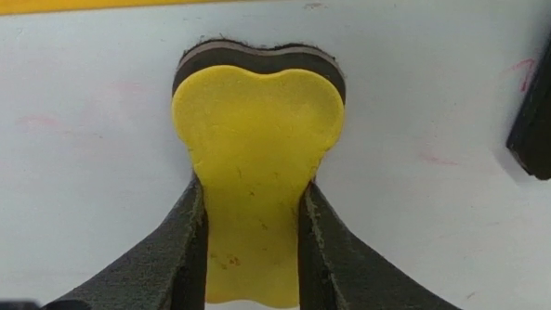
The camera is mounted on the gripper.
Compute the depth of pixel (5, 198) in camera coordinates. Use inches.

Roughly 6.6 inches from the viewpoint.

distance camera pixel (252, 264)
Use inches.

Approximately 5.9 inches.

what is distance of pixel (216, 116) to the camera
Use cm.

Roughly 12.6 centimetres.

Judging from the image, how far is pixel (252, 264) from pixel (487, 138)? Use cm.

Around 6.4 centimetres.

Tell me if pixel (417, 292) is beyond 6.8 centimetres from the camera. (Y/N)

Y

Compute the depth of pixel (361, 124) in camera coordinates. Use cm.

Pixel (361, 124) sits about 14.5 centimetres away.

